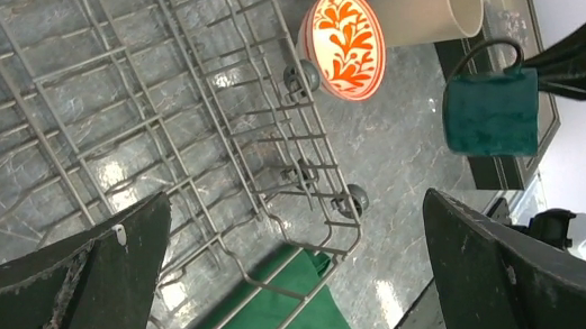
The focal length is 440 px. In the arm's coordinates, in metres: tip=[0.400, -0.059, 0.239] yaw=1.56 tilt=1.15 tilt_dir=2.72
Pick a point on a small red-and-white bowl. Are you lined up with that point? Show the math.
Small red-and-white bowl: at (341, 38)
Spot straight below the gripper: (90, 200)
Gap right in the picture ≈ 0.253 m
Gap up in the picture ≈ 0.180 m
Picture right, in the arm's axes = (cos(yaw), sin(yaw)) = (cos(1.56), sin(1.56)) = (0.011, 1.000)
Picture up, in the arm's axes = (-sin(yaw), cos(yaw)) = (-1.000, 0.011)
Move = gap right · picture right + gap up · picture up = 0.253 · (0.011, 1.000) + 0.180 · (-1.000, 0.011) = (-0.177, 0.255) m
Target = tip + move = (0.400, -0.059) + (-0.177, 0.255) = (0.223, 0.196) m
Distance to move = √((-0.177)² + 0.255²) = 0.310 m
Lined up (within 0.02 m)? 0.310 ≥ 0.02, so no
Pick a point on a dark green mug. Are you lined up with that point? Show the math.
Dark green mug: at (490, 109)
Spot straight below the gripper: (90, 200)
Gap right in the picture ≈ 0.308 m
Gap up in the picture ≈ 0.084 m
Picture right, in the arm's axes = (cos(yaw), sin(yaw)) = (cos(1.56), sin(1.56)) = (0.011, 1.000)
Picture up, in the arm's axes = (-sin(yaw), cos(yaw)) = (-1.000, 0.011)
Move = gap right · picture right + gap up · picture up = 0.308 · (0.011, 1.000) + 0.084 · (-1.000, 0.011) = (-0.081, 0.309) m
Target = tip + move = (0.400, -0.059) + (-0.081, 0.309) = (0.319, 0.250) m
Distance to move = √((-0.081)² + 0.309²) = 0.319 m
Lined up (within 0.02 m)? 0.319 ≥ 0.02, so no
